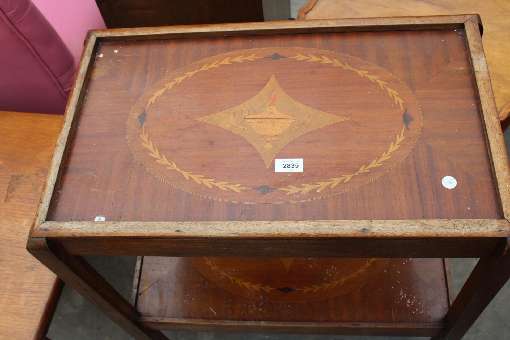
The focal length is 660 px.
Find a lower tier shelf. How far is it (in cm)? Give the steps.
Location: (294, 295)
Endpoints: (134, 292), (450, 297)
Size in pixels = √((450 - 134)² + (297 - 292)²) = 316 px
Physical size ≈ 57.5 cm
Distance from the camera = focal length × physical size / size in pixels = 660 × 57.5 / 316 = 120.1 cm
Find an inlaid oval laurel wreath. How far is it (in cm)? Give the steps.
Location: (288, 187)
Endpoints: (141, 136), (411, 118)
Size in pixels = √((411 - 141)² + (136 - 118)²) = 271 px
Physical size ≈ 40.1 cm
Distance from the camera = focal length × physical size / size in pixels = 660 × 40.1 / 271 = 97.7 cm
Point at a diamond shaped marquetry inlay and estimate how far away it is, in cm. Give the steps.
Location: (271, 120)
Endpoints: (196, 119), (347, 119)
Size in pixels = 347 - 196 = 151 px
Physical size ≈ 23.5 cm
Distance from the camera = focal length × physical size / size in pixels = 660 × 23.5 / 151 = 102.7 cm
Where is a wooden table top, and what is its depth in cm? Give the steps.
Location: (272, 115)
Endpoints: (73, 139), (480, 124)
Size in pixels = √((480 - 73)² + (139 - 124)²) = 407 px
Physical size ≈ 62.2 cm
Distance from the camera = focal length × physical size / size in pixels = 660 × 62.2 / 407 = 100.9 cm
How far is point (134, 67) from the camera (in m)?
1.098
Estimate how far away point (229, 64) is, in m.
1.092
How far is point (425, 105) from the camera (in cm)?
100.0
